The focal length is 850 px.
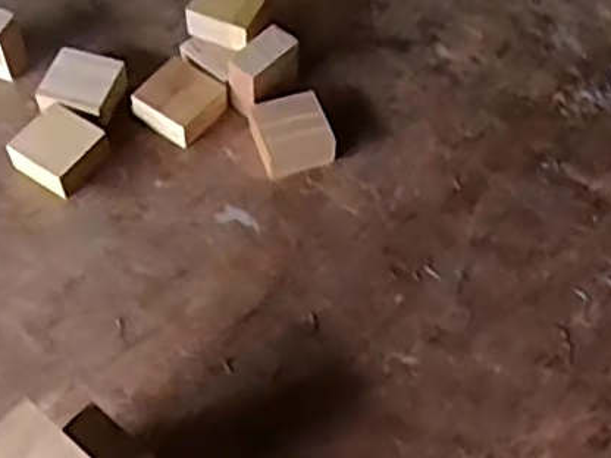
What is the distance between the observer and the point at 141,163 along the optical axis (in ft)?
2.431

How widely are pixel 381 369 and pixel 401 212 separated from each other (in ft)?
0.477

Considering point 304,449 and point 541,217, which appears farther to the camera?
point 541,217

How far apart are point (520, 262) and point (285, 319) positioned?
7.81 inches

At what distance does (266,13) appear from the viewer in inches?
29.83

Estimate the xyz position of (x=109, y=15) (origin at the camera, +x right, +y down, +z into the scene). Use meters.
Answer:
(-0.192, -0.210, 0.834)

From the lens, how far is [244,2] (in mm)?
767

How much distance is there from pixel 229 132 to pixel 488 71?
25.1cm

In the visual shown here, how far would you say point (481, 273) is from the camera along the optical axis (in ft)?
2.279

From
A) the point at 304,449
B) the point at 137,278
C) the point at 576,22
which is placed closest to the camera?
the point at 304,449

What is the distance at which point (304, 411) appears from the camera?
62.8cm

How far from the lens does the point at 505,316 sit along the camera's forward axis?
673mm

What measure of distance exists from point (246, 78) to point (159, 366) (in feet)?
0.837

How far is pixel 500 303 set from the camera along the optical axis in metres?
0.680

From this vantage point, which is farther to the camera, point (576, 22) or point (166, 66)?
point (576, 22)

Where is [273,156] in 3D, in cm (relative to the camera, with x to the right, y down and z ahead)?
(-2.7, -6.2, 73.2)

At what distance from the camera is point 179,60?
2.516 feet

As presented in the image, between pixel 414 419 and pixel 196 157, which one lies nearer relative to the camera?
pixel 414 419

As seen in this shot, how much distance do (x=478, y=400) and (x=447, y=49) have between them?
351 millimetres

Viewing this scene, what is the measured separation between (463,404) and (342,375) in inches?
3.59

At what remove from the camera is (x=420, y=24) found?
0.839 meters

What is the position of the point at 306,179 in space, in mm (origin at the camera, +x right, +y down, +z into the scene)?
(1, -42, 737)

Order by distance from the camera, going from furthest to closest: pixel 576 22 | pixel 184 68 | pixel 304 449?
pixel 576 22
pixel 184 68
pixel 304 449
